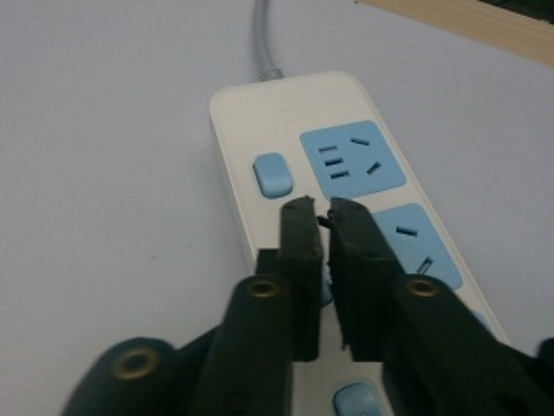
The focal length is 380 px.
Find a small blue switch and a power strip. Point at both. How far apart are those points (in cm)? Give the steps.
Small blue switch: pixel (269, 163), depth ≈ 14.2 cm
Power strip: pixel (309, 144), depth ≈ 15.1 cm
Difference in the image plane ≈ 1.8 cm
Depth difference = 15.1 - 14.2 = 0.9 cm
Total distance = √(difference in the image plane² + depth difference²) = √(1.8² + 0.9²) = 2.0 cm
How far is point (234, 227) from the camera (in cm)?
16.3
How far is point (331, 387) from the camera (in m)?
0.106
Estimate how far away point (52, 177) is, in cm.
16.7
